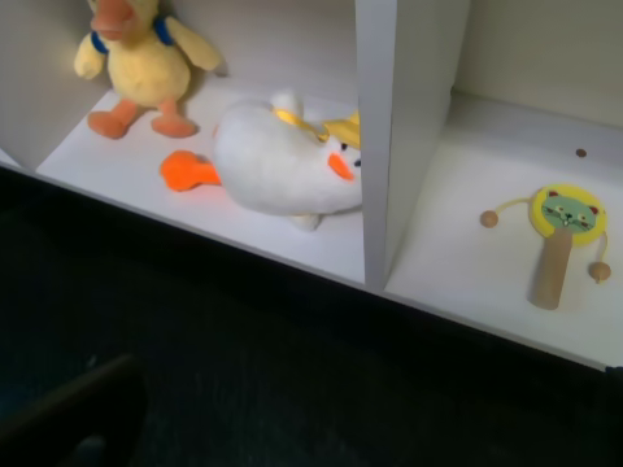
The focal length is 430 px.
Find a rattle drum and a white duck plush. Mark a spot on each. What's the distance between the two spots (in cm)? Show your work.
Rattle drum: at (560, 234), depth ≈ 29.7 cm
White duck plush: at (286, 164), depth ≈ 27.1 cm
Gap across the image ≈ 19.3 cm
Depth gap = 29.7 − 27.1 = 2.6 cm
Total distance = √(gap across the image² + depth gap²) = √(19.3² + 2.6²) = 19.5 cm
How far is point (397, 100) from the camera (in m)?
0.159
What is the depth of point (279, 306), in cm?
38.2
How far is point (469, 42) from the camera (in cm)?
32.9
